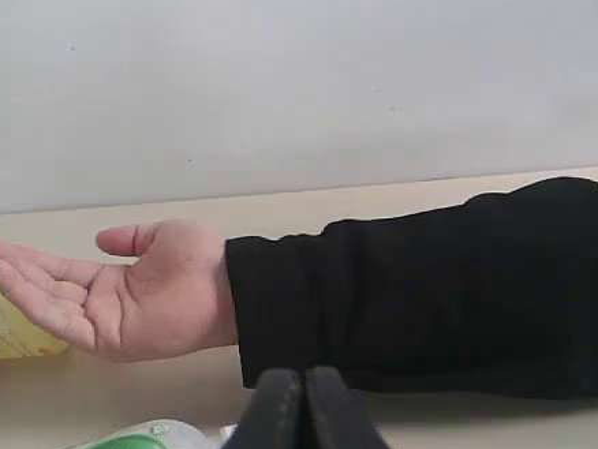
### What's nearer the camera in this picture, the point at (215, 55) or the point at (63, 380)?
The point at (63, 380)

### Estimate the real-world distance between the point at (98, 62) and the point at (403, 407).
427 millimeters

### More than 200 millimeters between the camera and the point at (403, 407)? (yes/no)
Yes

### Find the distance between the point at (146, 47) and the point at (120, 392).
334 millimeters

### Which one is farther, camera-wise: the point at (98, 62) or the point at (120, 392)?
The point at (98, 62)

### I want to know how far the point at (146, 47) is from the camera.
626 millimeters

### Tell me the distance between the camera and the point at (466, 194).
663 millimeters

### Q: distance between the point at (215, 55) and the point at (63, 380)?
328 millimeters

